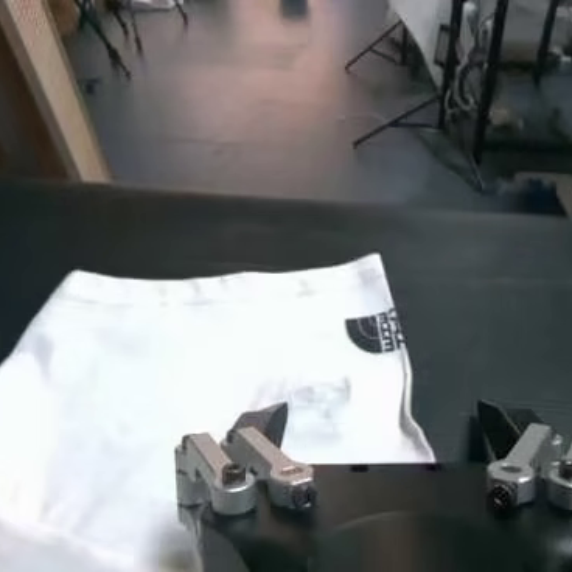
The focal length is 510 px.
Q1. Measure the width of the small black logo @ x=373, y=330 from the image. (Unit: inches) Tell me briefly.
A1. roughly 1.0 inches

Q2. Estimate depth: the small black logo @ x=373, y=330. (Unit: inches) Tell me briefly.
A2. 10.1 inches from the camera.

